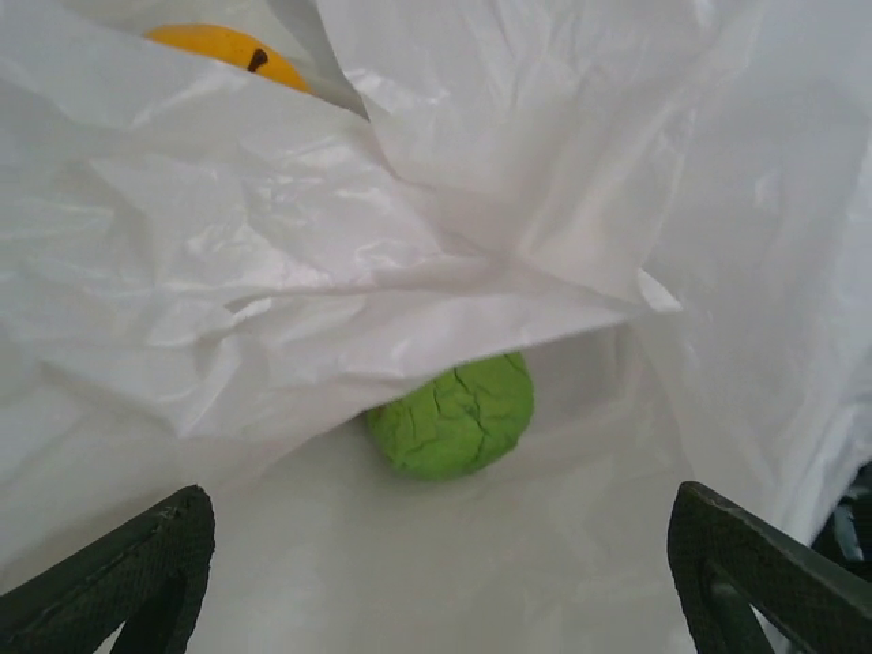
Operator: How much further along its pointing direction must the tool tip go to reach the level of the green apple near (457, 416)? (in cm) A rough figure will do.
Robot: Still 9 cm.
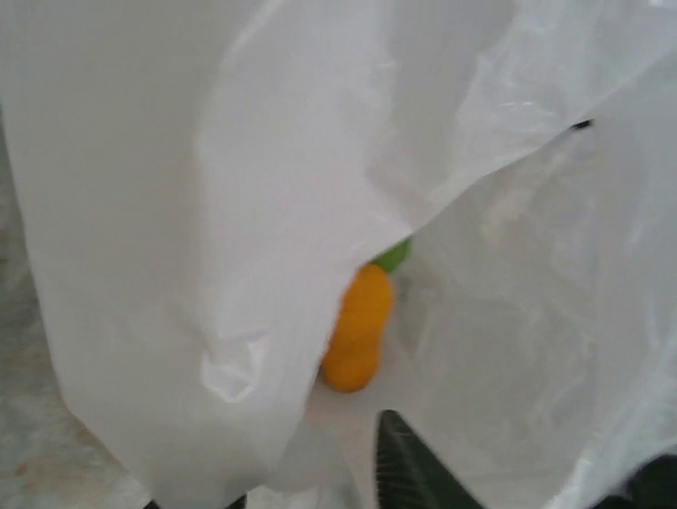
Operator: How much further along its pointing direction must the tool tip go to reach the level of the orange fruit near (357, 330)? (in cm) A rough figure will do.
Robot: Still 17 cm.
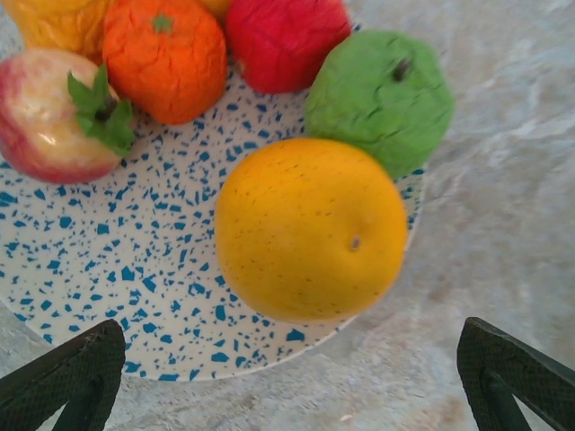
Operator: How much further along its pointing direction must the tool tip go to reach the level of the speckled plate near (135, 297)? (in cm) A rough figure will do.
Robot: Still 7 cm.
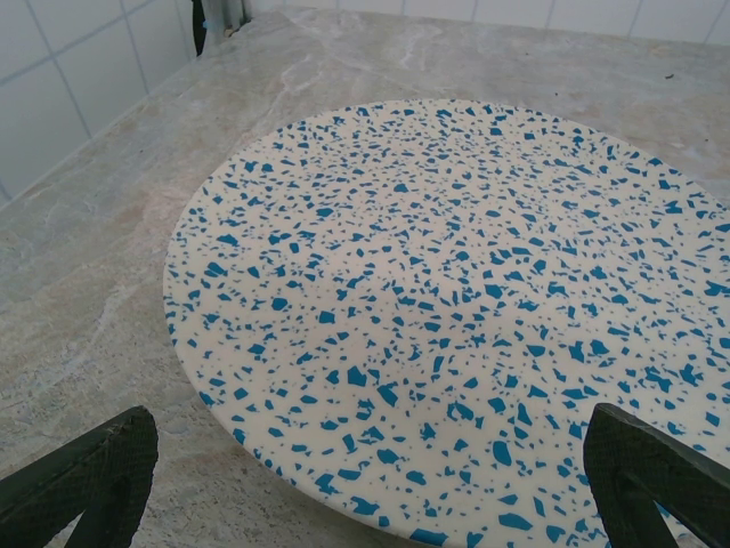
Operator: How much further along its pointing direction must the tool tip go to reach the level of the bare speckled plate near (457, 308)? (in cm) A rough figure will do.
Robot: Still 8 cm.
